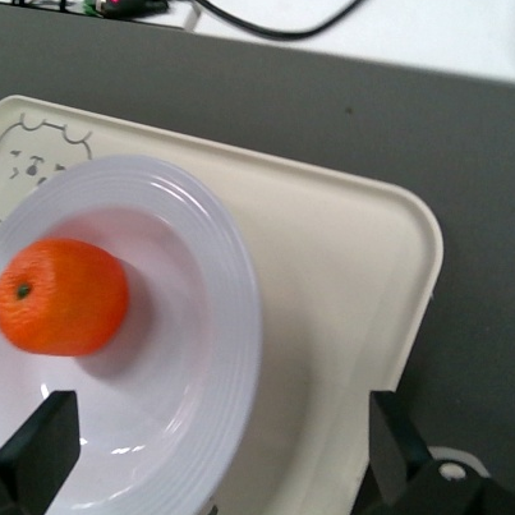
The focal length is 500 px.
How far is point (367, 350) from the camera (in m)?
0.237
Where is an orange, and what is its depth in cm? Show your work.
Location: (61, 292)
Endpoints: (55, 355), (67, 239)
Size in pixels = sqrt((67 - 55)**2 + (355 - 239)**2) = 117 px
Actual size ~ 6.3 cm
Distance = focal length * actual size / size in pixels = 500 * 6.3 / 117 = 26.9 cm
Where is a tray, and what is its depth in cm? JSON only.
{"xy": [346, 247], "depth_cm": 25.5}
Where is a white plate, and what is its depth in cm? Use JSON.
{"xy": [168, 390], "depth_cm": 27.8}
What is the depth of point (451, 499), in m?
0.096
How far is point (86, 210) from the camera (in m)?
0.289
